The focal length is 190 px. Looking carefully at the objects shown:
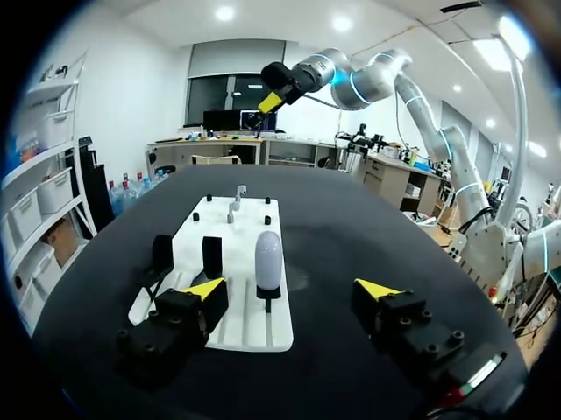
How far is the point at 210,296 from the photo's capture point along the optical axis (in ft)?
0.272

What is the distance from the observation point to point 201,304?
0.070 m

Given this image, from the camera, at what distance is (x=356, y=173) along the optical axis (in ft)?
7.478

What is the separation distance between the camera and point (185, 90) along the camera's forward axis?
7.327 feet

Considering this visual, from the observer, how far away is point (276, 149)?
2655 millimetres

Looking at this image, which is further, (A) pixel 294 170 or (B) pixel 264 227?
(A) pixel 294 170

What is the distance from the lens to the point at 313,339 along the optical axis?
0.133 metres

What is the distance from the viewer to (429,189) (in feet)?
5.920

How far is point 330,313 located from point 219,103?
10.630 ft

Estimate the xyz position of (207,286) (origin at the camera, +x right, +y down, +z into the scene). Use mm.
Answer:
(-45, 41, 90)

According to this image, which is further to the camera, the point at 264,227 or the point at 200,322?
the point at 264,227

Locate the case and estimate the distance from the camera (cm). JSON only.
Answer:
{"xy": [268, 260], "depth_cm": 14.5}

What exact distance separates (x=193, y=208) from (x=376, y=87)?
486 mm

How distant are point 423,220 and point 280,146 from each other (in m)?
2.182

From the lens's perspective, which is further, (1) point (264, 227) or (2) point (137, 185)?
(2) point (137, 185)

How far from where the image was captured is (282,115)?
2.557 metres

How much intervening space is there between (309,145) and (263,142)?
715 millimetres

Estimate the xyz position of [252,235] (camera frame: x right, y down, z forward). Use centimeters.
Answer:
(-5.3, 3.2, 26.1)
